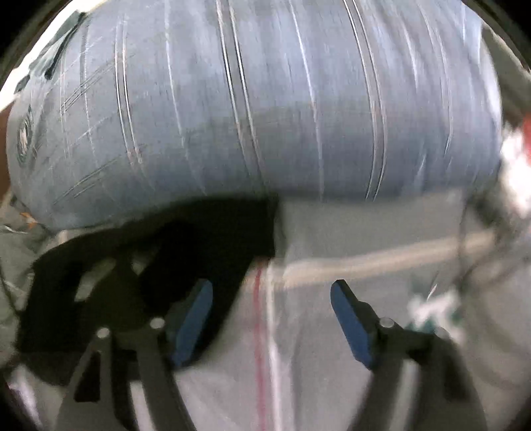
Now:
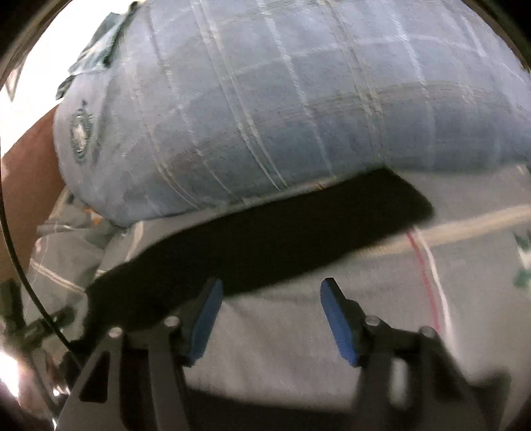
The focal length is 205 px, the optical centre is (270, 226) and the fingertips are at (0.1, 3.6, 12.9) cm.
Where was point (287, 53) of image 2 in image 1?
[173, 80]
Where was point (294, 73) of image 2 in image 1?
[176, 101]
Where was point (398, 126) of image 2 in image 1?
[276, 155]
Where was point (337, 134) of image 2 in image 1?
[210, 163]
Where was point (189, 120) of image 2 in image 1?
[94, 144]
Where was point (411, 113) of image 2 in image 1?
[292, 140]
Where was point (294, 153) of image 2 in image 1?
[172, 182]
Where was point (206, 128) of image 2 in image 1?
[105, 154]
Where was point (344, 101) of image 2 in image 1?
[220, 129]
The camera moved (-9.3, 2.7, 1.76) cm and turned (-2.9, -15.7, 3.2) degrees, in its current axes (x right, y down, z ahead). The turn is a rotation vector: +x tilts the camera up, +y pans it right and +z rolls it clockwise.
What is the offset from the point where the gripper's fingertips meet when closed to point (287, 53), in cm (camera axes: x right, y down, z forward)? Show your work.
In image 1: (173, 80)
Lens distortion: too large to triangulate
Depth by eye ≈ 17.4 cm
Right of the camera ≈ 2.0 cm
Down from the camera ≈ -20.2 cm
From the fingertips = (right, down, depth) − fingertips = (2.0, -20.2, 17.4) − (0.1, 3.6, 12.9) = (1.9, -23.8, 4.5) cm
Is that point where the fingertips would close? no
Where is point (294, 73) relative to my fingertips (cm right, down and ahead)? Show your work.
In image 1: (176, 101)
Lens distortion: too large to triangulate
Depth by eye ≈ 18.7 cm
Right of the camera ≈ 2.9 cm
Down from the camera ≈ -17.8 cm
From the fingertips = (right, down, depth) − fingertips = (2.9, -17.8, 18.7) − (0.1, 3.6, 12.9) = (2.8, -21.4, 5.8) cm
Is that point where the fingertips would close? no
